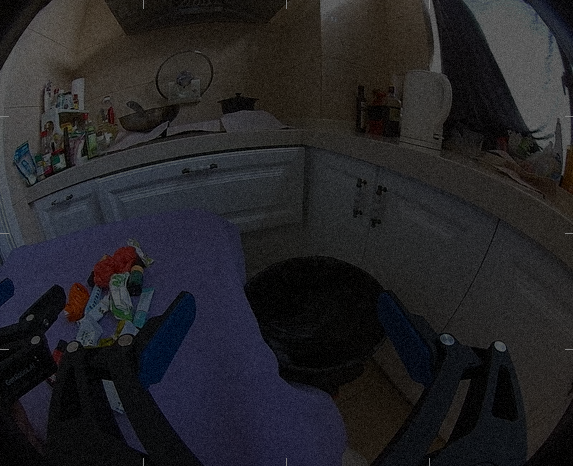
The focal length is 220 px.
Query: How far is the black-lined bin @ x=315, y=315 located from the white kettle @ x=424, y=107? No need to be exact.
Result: approx. 66 cm
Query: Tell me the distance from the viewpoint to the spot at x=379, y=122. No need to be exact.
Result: approx. 87 cm
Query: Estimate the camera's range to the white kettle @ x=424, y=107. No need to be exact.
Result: approx. 50 cm
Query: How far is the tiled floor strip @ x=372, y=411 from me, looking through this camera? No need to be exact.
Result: approx. 55 cm
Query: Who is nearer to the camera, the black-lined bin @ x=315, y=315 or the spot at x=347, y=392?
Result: the black-lined bin @ x=315, y=315
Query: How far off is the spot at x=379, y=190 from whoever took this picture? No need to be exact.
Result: approx. 51 cm
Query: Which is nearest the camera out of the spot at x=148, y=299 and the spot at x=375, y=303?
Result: the spot at x=148, y=299
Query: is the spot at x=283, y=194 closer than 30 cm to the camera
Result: no
